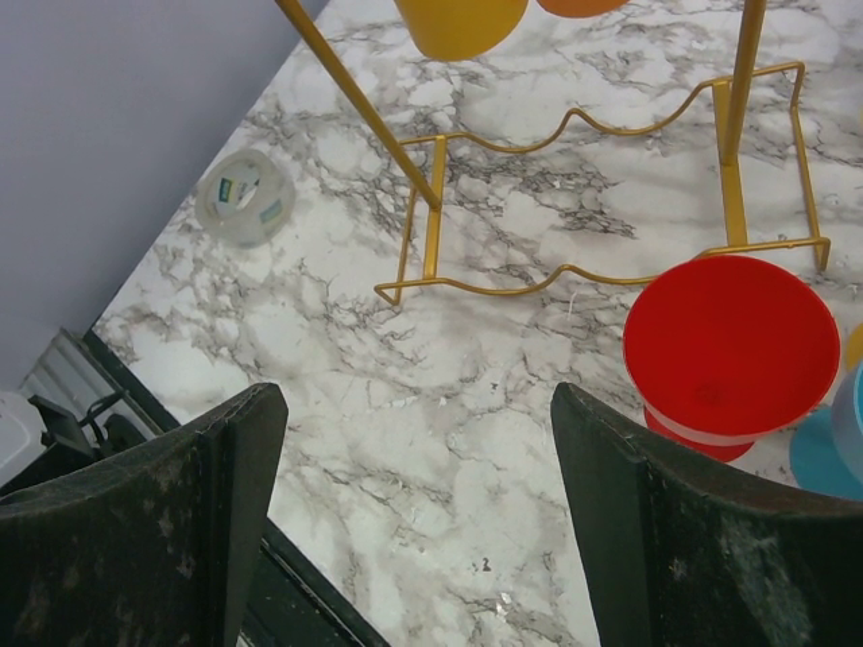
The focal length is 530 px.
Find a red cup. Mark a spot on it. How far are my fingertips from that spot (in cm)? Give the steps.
Where the fingertips would meet: at (414, 396), depth ≈ 14.9 cm
Red cup: at (732, 343), depth ≈ 27.5 cm
Forward = object depth - fingertip depth = 27.5 - 14.9 = 12.6 cm
Right of the fingertips ≈ 16.2 cm
Down from the fingertips ≈ -1.1 cm
Distance = sqrt(forward^2 + right^2 + down^2) = sqrt(12.6^2 + 16.2^2 + (-1.1)^2) = 20.6 cm
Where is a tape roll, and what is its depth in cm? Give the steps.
Pixel: (244, 202)
Edge pixels: (211, 234), (277, 168)
Apparent size = sqrt((277 - 211)^2 + (234 - 168)^2) = 93 px
True size ≈ 10.8 cm
Depth = focal length * true size / apparent size = 530 * 10.8 / 93 = 61.5 cm
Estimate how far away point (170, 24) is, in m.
0.642
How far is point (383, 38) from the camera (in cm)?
65.8
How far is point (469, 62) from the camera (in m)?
0.584
